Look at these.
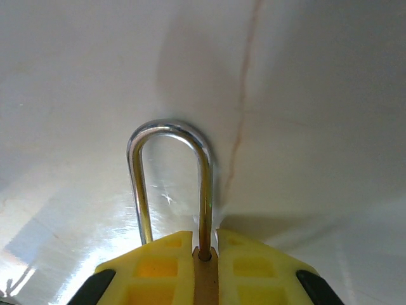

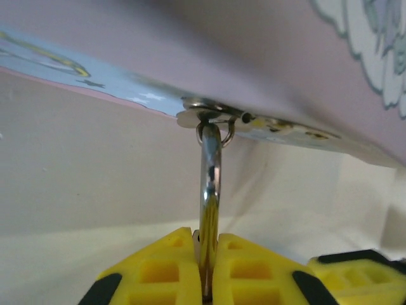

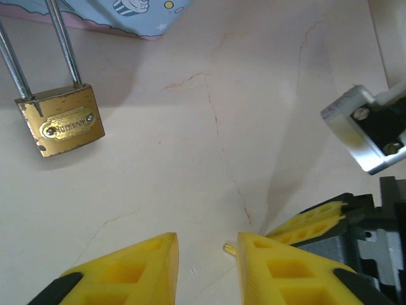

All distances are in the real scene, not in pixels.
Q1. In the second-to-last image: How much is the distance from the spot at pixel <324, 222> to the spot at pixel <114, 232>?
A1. About 21.9cm.

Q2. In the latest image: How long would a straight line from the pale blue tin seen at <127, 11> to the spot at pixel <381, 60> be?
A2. About 51.3cm.

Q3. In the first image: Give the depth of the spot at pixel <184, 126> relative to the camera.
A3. About 6.5cm.

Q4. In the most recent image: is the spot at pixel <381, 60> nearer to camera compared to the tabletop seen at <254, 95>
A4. No.

